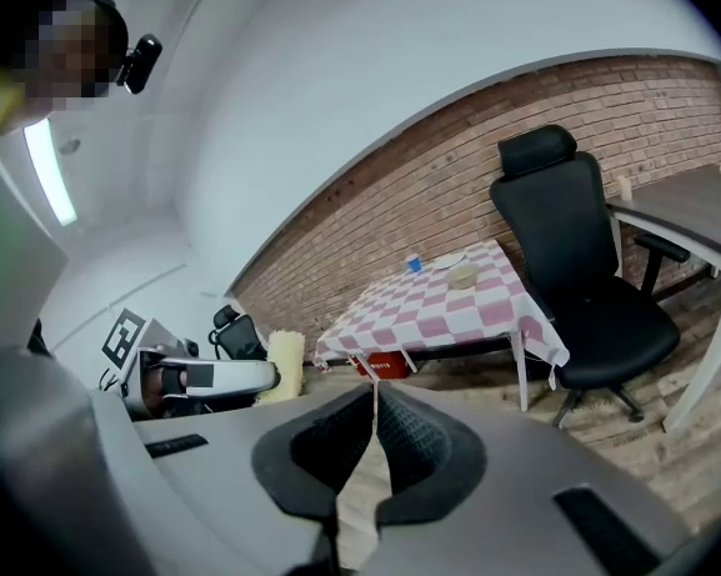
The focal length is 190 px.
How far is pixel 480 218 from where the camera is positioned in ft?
2.76

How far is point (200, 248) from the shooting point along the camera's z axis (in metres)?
2.28

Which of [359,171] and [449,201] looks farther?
[359,171]

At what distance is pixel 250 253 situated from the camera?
1674 mm

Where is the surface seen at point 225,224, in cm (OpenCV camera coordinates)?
(-138.7, -64.8, 168.6)

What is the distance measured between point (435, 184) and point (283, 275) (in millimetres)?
1546

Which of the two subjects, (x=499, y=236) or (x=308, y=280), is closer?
(x=499, y=236)

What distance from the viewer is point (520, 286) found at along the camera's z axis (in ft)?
1.33

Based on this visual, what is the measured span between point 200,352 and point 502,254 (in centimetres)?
350.2

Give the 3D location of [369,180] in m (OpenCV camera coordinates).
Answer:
(0.046, -0.633, 1.030)

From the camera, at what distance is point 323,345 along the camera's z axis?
34.04 inches

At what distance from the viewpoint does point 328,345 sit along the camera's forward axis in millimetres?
843

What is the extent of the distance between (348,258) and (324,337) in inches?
26.66

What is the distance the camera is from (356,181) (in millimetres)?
1066

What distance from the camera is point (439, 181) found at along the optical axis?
2.823 ft

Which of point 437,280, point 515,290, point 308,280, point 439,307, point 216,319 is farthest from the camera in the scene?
point 216,319

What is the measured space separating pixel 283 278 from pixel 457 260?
1.60 metres

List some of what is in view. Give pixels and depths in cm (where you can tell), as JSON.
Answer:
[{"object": "checked table", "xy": [434, 312], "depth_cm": 54.4}, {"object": "black office chair", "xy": [582, 280]}, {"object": "bowl", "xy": [460, 275], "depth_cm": 60.1}, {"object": "sponge", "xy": [281, 365], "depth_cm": 15.7}]
